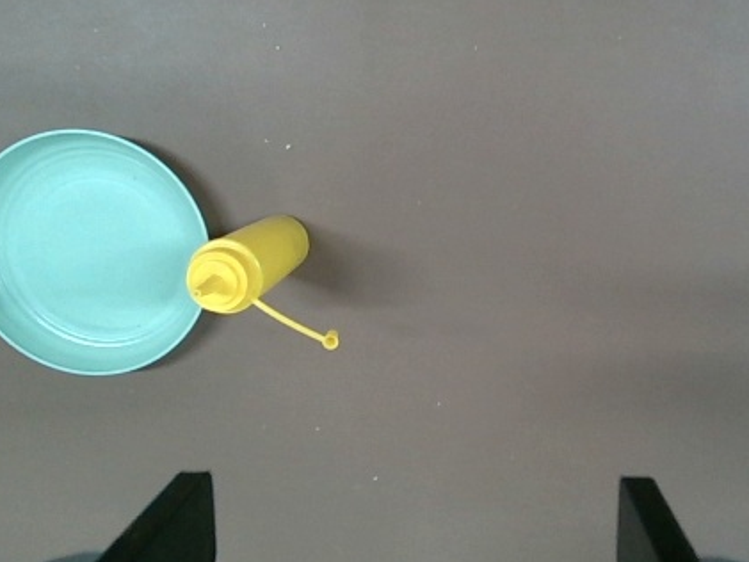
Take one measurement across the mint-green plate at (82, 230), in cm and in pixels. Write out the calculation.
Physical size ≈ 19.6 cm
Edge pixels: (67, 370), (95, 132)
Apparent size = sqrt((95 - 67)^2 + (370 - 132)^2) = 240 px
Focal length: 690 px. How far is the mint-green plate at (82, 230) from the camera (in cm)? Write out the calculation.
Distance = focal length * physical size / apparent size = 690 * 19.6 / 240 = 56.4 cm
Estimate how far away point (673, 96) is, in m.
0.546
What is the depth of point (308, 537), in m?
0.611
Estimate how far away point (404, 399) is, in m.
0.587
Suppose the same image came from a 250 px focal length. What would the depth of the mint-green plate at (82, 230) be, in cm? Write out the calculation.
Distance = focal length * physical size / apparent size = 250 * 19.6 / 240 = 20.4 cm
